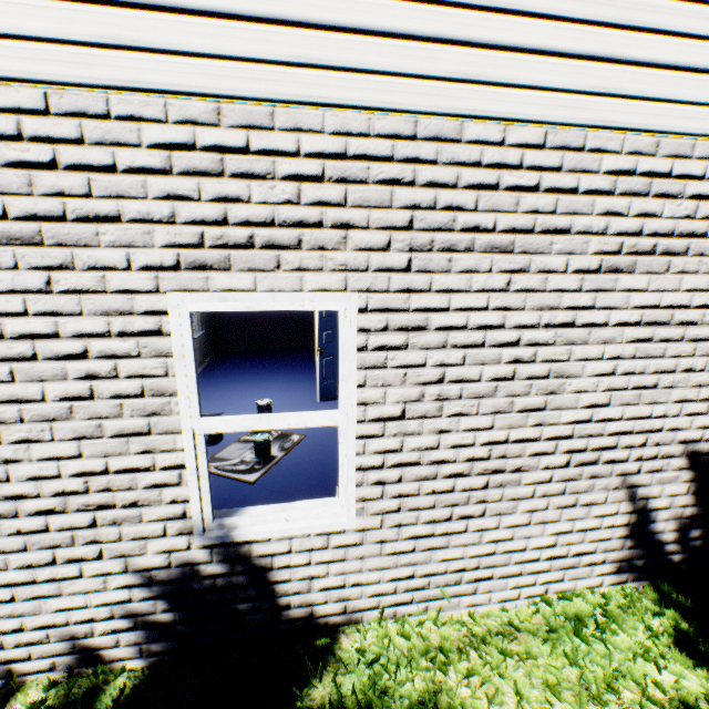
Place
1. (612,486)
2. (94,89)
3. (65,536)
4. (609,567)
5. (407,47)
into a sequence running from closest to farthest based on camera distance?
1. (94,89)
2. (407,47)
3. (65,536)
4. (612,486)
5. (609,567)

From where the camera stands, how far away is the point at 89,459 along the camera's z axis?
2049 mm

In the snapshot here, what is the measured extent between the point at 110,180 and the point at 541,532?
360 centimetres

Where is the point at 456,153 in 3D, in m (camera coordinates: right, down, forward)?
(0.57, -1.13, 1.99)

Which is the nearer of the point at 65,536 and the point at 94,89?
the point at 94,89

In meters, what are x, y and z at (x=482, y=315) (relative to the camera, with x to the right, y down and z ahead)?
(0.81, -0.25, 2.24)

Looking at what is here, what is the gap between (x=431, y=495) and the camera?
2494 mm

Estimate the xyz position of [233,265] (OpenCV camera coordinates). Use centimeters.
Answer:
(-66, -49, 193)

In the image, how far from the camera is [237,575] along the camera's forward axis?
2.39 meters

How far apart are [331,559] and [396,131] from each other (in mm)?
2731

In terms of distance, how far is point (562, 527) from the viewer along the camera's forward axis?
2.76 m

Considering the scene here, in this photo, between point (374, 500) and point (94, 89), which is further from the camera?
point (374, 500)

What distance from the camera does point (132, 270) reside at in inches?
73.2

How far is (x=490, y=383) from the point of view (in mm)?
2361

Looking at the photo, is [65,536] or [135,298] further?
[65,536]

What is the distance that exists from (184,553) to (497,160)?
308cm

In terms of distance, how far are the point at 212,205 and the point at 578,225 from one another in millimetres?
2166

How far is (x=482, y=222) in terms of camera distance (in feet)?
6.89

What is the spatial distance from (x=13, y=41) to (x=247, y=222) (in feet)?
3.95

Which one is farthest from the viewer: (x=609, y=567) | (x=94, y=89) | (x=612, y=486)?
(x=609, y=567)

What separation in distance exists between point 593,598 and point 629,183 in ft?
10.3

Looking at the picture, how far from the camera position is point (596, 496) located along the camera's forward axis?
2.75 m

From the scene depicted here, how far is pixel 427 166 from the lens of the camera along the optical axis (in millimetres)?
1977
